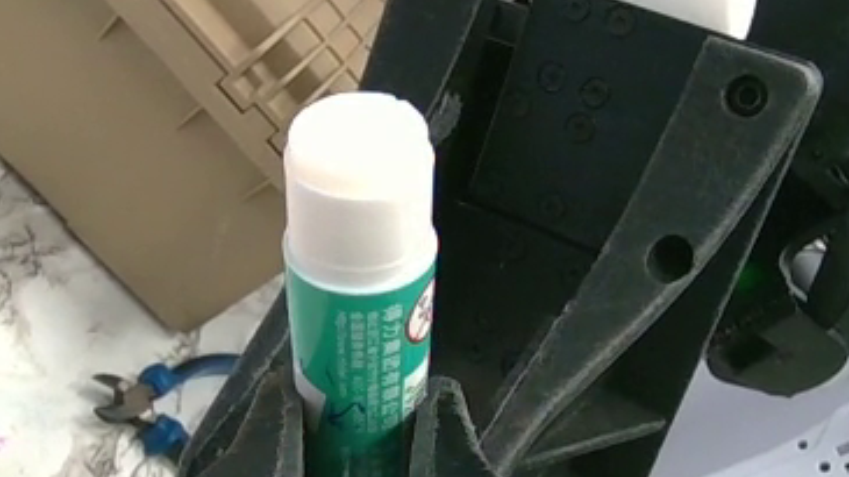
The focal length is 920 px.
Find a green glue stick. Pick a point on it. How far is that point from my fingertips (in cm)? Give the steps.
Where the fingertips would meet: pixel (371, 399), depth ≈ 14.9 cm
Green glue stick: pixel (361, 157), depth ≈ 10.3 cm
Forward = object depth - fingertip depth = 10.3 - 14.9 = -4.6 cm
Right of the fingertips ≈ 0.1 cm
Down from the fingertips ≈ -3.3 cm
Straight-line distance = sqrt(forward^2 + right^2 + down^2) = sqrt((-4.6)^2 + 0.1^2 + (-3.3)^2) = 5.7 cm
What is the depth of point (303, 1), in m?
0.50
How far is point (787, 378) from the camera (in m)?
0.31
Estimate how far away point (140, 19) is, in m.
0.47
